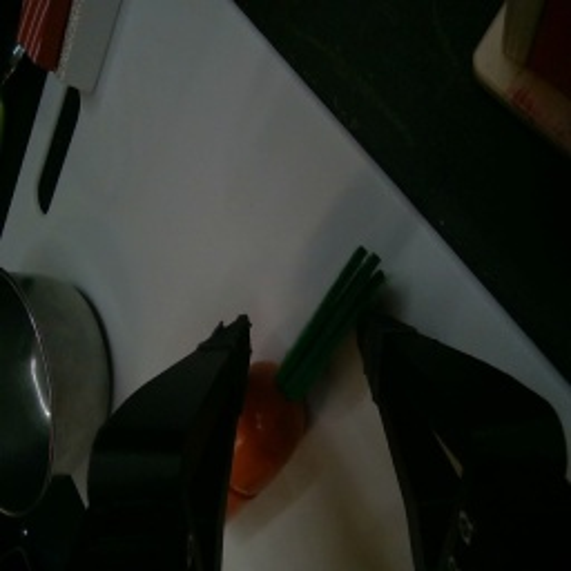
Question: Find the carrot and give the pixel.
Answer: (262, 436)

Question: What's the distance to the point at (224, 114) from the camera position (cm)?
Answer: 18.1

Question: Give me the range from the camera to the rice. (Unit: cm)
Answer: Rice not found.

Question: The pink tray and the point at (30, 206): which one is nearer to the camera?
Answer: Not in frame.

